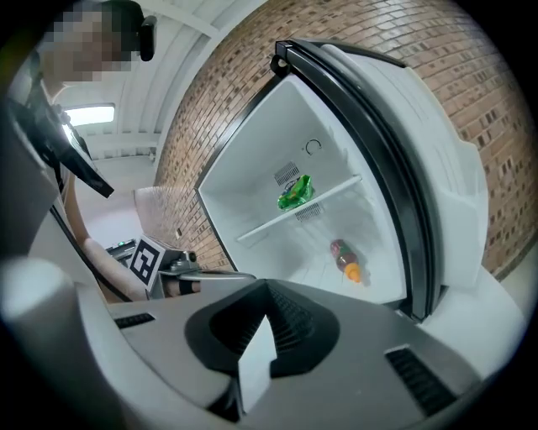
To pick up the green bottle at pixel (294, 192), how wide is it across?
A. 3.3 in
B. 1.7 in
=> B
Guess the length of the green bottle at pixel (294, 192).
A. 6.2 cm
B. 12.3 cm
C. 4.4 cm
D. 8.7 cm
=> D
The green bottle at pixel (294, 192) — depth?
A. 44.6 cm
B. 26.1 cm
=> B
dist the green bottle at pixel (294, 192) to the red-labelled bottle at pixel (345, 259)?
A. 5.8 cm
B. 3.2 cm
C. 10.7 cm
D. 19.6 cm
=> D
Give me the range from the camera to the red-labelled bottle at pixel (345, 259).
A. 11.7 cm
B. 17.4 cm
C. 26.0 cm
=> C
